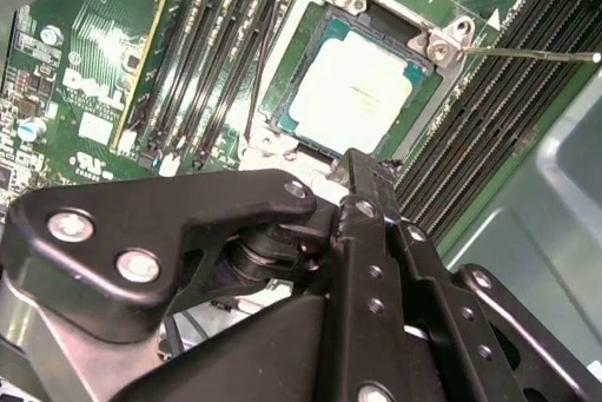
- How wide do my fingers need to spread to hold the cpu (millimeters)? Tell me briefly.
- Best guess: 44 millimeters.
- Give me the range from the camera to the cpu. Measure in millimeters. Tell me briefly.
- About 197 millimeters.
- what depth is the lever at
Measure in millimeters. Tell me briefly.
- About 149 millimeters from the camera.
